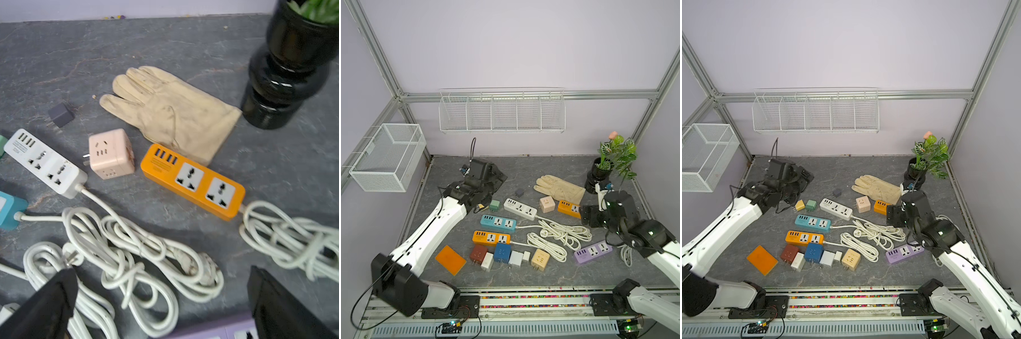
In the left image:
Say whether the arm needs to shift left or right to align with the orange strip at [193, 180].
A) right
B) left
A
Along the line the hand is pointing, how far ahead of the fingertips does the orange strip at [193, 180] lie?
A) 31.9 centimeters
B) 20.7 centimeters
B
